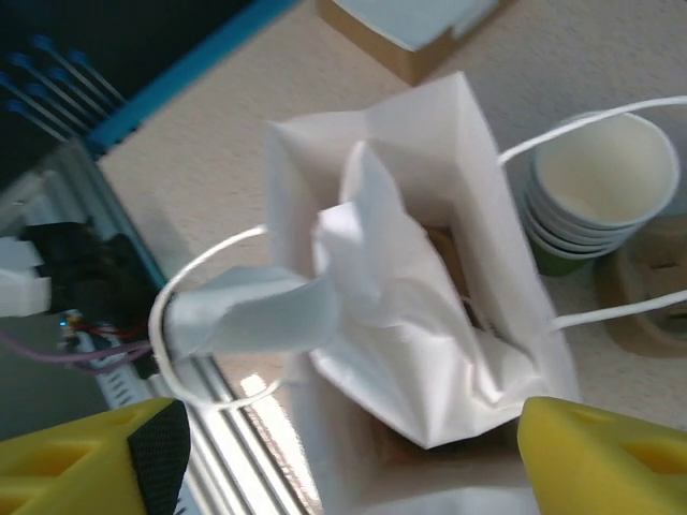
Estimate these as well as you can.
(1) Depth-wise, how much farther is the spot at pixel (156, 239) than the spot at pixel (332, 473)?
a) 35.1 centimetres
b) 67.2 centimetres
c) 18.3 centimetres
Solution: a) 35.1 centimetres
(2) Depth-wise, how much farther is the spot at pixel (425, 269) than the spot at pixel (293, 327)?
a) 7.0 centimetres
b) 10.9 centimetres
Solution: b) 10.9 centimetres
(3) Depth-wise, how much farther is the spot at pixel (71, 393) than the spot at pixel (185, 440)?
a) 21.4 centimetres
b) 42.3 centimetres
Solution: b) 42.3 centimetres
(4) Checking: how far is the spot at pixel (596, 384) from my camera right now?
a) 59.9 centimetres
b) 25.6 centimetres
c) 91.5 centimetres
d) 39.2 centimetres
Solution: d) 39.2 centimetres
